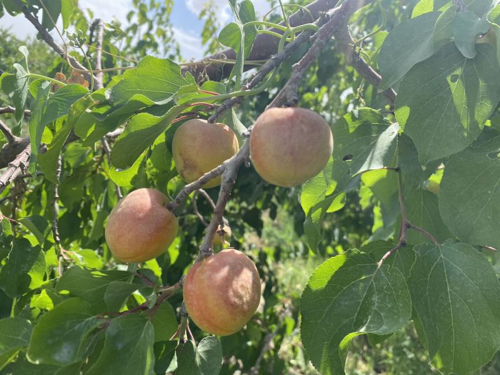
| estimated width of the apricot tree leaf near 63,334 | 4 centimetres |
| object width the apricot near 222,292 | 5 centimetres |
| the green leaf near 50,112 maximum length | 6 centimetres |
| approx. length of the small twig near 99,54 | 7 centimetres |
